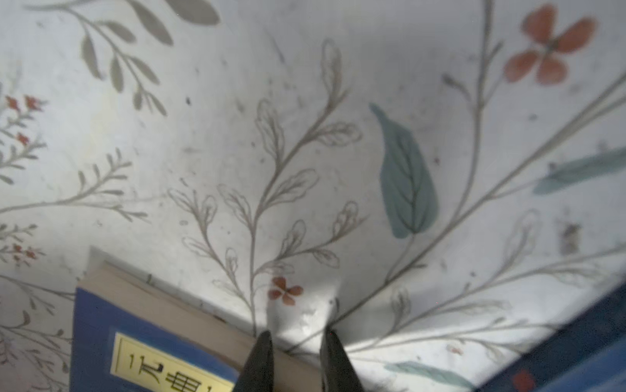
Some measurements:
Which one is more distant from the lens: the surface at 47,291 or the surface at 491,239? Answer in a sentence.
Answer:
Given the surface at 47,291 and the surface at 491,239, the farther one from the lens is the surface at 47,291.
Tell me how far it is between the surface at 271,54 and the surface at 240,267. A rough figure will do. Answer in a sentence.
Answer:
The distance of the surface at 271,54 from the surface at 240,267 is about 6 cm.
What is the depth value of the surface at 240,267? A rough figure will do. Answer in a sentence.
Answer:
The surface at 240,267 appears at a camera distance of 9 cm.
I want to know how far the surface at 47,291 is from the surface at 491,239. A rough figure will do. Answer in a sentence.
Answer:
The estimated distance from the surface at 491,239 to the surface at 47,291 is 17 cm.
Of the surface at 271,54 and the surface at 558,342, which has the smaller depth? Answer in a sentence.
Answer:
Of the surface at 271,54 and the surface at 558,342, the camera is closer to the surface at 271,54.
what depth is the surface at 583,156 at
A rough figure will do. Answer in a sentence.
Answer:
Measured from the camera, the surface at 583,156 is 7 cm away.
